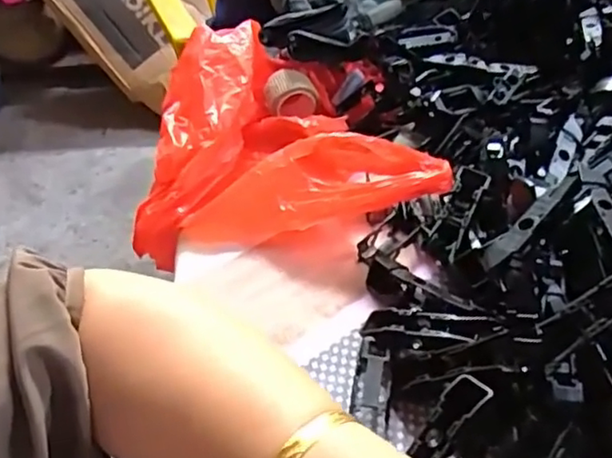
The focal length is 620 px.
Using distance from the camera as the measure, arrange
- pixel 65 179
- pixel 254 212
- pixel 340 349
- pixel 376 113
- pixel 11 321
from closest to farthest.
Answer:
pixel 11 321, pixel 340 349, pixel 254 212, pixel 376 113, pixel 65 179

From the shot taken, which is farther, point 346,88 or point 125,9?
point 125,9

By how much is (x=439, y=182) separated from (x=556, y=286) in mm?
92

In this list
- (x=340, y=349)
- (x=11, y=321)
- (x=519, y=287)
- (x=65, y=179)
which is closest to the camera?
(x=11, y=321)

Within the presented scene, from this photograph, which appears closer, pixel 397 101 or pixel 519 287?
pixel 519 287

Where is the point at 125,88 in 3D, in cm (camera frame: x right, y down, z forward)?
(-57.9, -45.0, 200.6)

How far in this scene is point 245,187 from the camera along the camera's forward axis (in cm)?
38.2

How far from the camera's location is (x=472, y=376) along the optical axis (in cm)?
26.7

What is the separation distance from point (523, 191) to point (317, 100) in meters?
0.193

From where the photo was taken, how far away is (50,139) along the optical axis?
2.023 meters

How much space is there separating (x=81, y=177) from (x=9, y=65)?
667 mm

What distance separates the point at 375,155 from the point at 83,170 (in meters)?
1.698

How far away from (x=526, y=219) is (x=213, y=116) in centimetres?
22.0

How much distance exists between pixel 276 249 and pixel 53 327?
15.3 cm

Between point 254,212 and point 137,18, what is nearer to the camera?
point 254,212

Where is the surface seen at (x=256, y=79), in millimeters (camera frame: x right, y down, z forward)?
(-36, -111, 462)

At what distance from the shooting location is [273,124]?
0.441 m

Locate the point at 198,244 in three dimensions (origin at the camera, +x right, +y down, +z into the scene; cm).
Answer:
(-6.6, 1.0, 38.6)

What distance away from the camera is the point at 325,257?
14.50 inches

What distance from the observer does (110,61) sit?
1.963 m

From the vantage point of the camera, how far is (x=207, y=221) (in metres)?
0.390

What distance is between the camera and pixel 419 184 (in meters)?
0.350

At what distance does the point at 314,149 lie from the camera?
41.1cm
